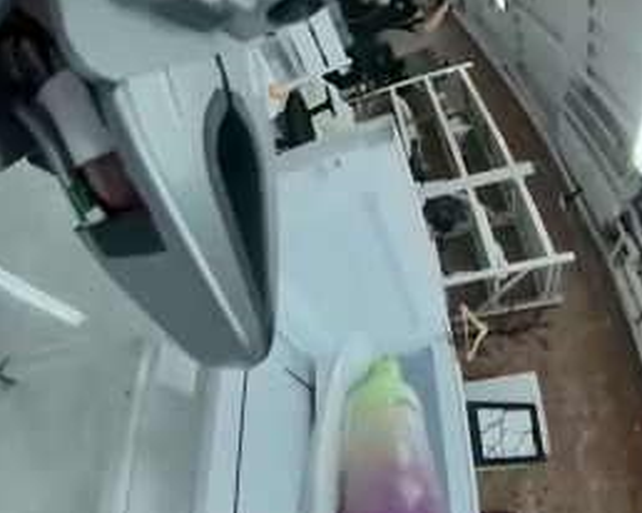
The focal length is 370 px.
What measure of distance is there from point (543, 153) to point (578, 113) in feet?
2.082

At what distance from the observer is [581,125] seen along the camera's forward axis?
312.7 centimetres

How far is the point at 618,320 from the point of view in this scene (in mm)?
2711

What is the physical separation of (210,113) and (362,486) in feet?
0.413

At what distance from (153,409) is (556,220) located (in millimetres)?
3821

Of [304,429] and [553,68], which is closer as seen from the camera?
[304,429]

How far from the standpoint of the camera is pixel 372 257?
44.6 centimetres

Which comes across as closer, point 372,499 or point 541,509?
point 372,499

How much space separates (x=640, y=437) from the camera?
2.160 m

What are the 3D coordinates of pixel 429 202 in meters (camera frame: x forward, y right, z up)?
(3.414, 0.973, 0.502)

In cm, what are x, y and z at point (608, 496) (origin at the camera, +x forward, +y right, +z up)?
(202.3, 219.3, -165.8)

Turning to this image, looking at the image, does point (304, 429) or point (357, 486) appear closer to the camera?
point (357, 486)

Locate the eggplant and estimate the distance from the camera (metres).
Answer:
(384, 459), 0.119 metres

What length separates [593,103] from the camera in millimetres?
3000

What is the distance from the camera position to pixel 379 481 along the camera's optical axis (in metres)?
0.112

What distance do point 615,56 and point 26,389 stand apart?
410.0cm

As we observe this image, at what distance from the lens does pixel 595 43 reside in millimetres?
2765

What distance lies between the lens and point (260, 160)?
13.8cm
